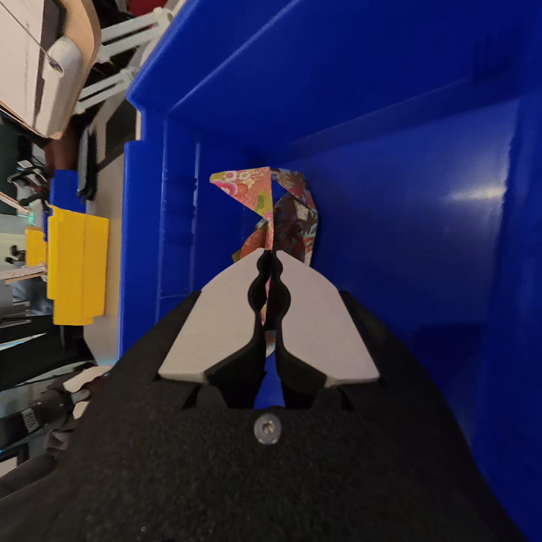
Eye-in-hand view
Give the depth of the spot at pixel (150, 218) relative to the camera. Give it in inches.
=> About 6.8 in.
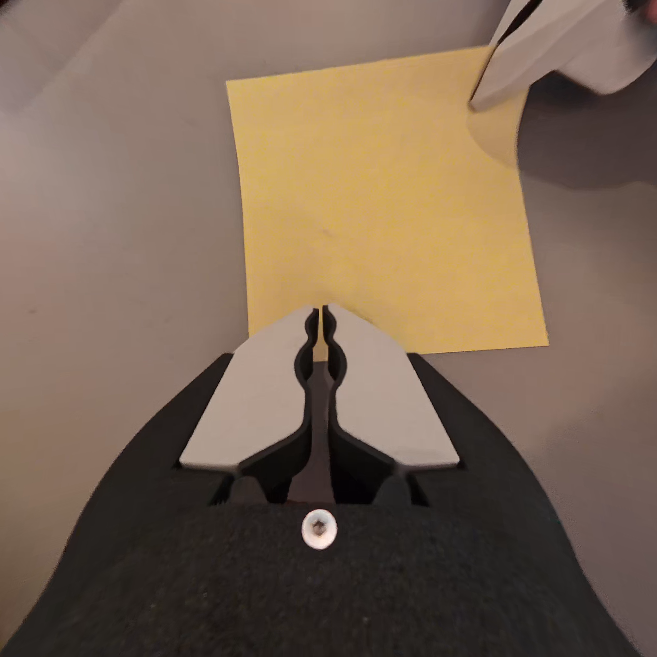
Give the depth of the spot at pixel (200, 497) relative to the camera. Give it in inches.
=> About 2.2 in.
